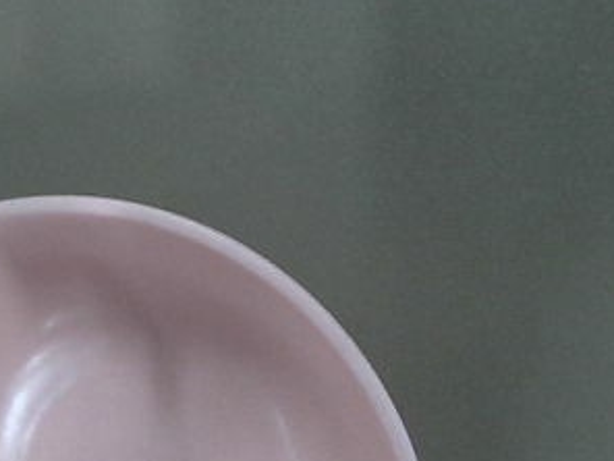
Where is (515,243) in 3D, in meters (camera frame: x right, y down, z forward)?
(0.046, 0.003, 0.214)

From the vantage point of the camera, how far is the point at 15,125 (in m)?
0.220

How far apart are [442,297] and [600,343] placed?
3.5cm

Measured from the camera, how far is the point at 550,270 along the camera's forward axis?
8.40 inches

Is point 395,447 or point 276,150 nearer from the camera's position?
point 395,447

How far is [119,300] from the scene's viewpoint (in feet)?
0.657

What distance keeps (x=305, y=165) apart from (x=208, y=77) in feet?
0.098

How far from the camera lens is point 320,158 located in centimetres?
21.6

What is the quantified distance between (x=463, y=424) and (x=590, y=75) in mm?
82

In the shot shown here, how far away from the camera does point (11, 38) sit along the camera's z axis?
0.721ft

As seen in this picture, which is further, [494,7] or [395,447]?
[494,7]

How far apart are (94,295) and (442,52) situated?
0.093 metres

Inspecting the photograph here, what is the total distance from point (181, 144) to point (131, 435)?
0.065 m

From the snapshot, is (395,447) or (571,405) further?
(571,405)

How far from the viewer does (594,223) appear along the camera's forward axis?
21.2cm

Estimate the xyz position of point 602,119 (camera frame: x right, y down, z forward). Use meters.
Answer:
(0.065, -0.024, 0.211)

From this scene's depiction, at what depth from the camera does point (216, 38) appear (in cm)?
21.7

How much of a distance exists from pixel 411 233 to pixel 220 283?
5.0 centimetres

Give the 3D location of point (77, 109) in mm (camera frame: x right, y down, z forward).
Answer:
(-53, -28, 219)

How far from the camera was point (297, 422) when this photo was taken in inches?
7.94

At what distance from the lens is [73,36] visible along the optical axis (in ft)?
0.718
